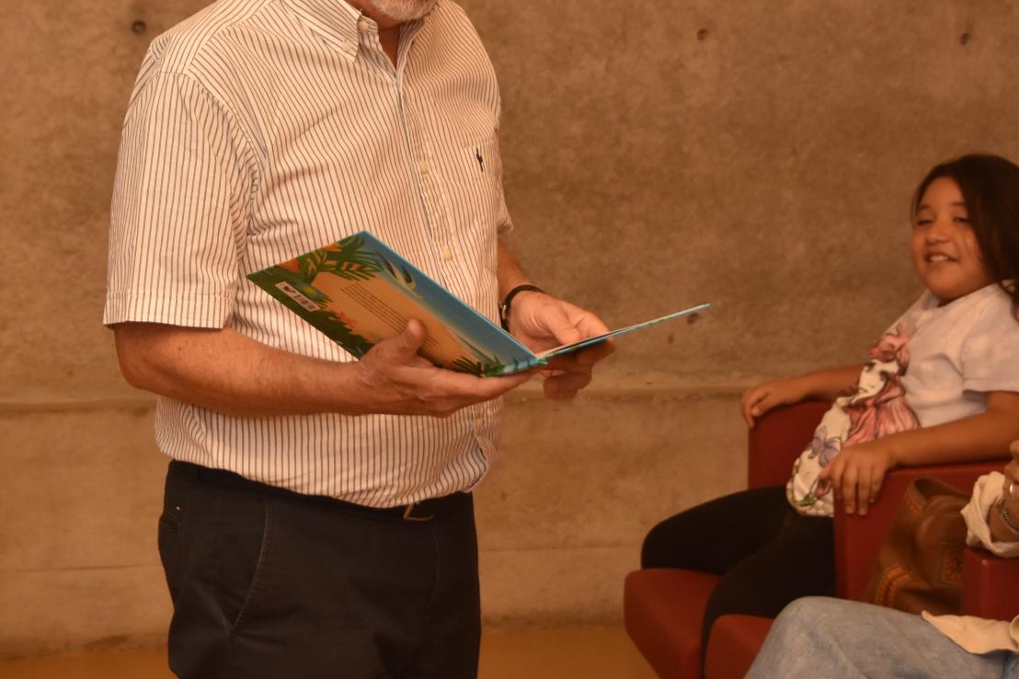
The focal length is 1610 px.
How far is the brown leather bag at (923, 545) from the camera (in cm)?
271.3
